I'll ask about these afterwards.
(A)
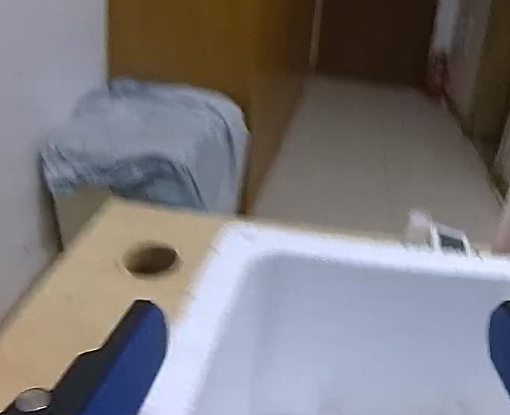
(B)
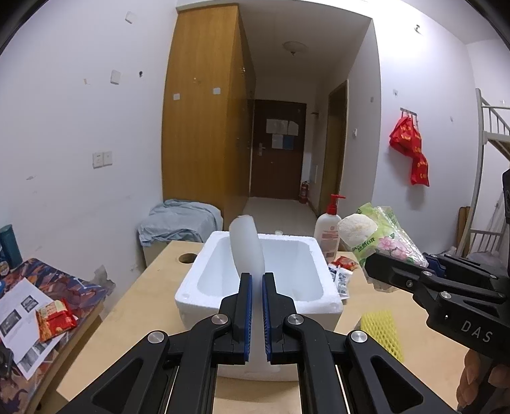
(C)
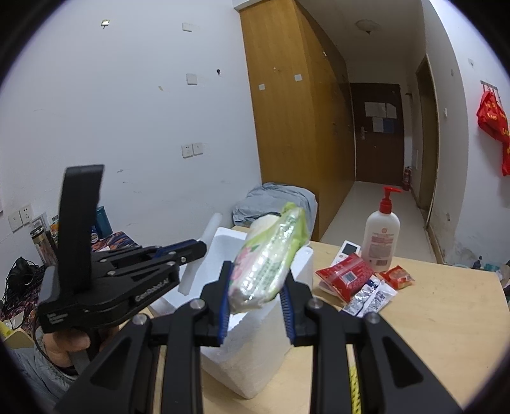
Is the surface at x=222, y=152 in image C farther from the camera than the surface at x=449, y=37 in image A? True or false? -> false
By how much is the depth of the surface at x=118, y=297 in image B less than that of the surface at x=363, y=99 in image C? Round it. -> 1.8 m
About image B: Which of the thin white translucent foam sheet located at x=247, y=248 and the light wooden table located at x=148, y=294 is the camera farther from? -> the light wooden table
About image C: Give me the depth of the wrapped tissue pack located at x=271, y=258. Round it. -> about 0.1 m
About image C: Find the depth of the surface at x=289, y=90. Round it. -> about 1.4 m
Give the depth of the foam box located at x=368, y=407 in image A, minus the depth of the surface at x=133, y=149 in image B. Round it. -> -1.0 m
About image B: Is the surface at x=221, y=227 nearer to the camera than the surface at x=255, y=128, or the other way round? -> the surface at x=221, y=227
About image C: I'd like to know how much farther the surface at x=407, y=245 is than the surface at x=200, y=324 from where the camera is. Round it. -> about 1.4 m
